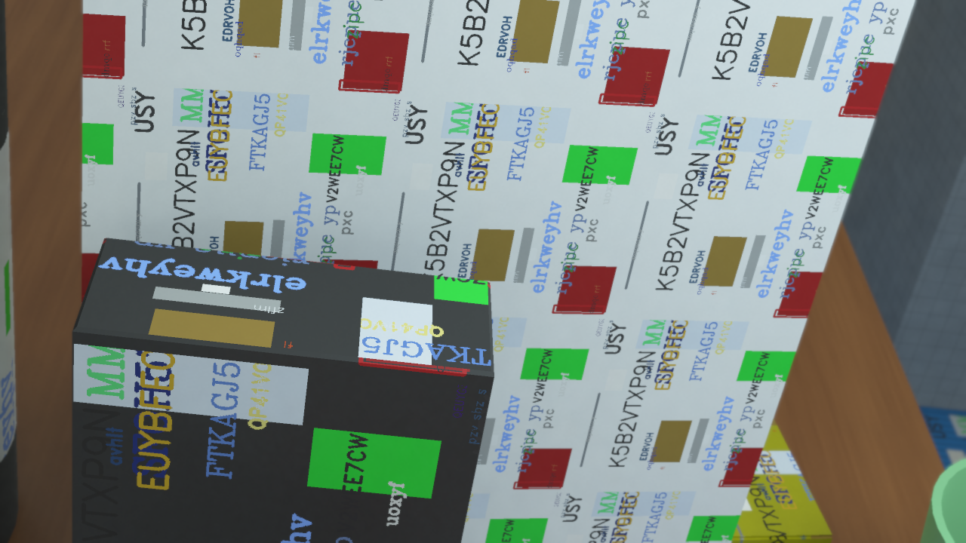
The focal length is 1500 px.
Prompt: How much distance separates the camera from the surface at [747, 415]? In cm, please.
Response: The z-distance from the camera to the surface at [747, 415] is 43.0 centimetres.

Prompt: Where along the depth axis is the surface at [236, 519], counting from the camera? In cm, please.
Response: In camera coordinates, the surface at [236, 519] has a depth of 34.7 centimetres.

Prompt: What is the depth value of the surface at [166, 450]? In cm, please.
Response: The surface at [166, 450] lies at roughly 33.5 centimetres from the camera.

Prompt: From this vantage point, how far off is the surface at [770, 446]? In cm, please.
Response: Seen from the camera, the surface at [770, 446] lies at a depth of 59.3 centimetres.

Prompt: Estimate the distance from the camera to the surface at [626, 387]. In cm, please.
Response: The surface at [626, 387] sits 41.6 centimetres from the camera.

